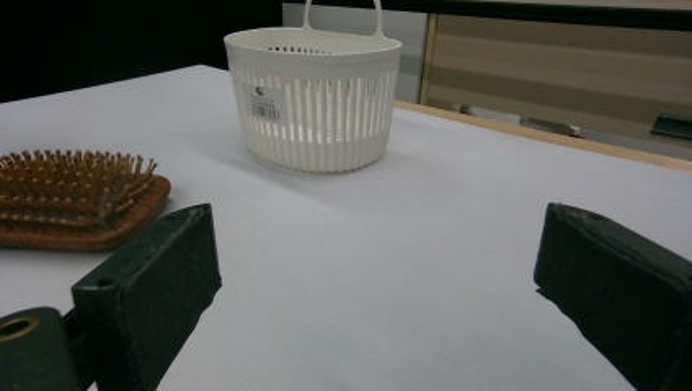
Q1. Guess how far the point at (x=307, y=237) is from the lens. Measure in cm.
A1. 23.7 cm

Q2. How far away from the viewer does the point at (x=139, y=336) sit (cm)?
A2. 6.2 cm

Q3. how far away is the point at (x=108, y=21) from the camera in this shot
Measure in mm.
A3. 1223 mm

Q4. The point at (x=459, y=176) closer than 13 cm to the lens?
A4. Nope

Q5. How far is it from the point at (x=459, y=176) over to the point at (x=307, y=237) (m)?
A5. 0.152 m

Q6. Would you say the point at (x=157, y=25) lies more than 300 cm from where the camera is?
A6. Nope

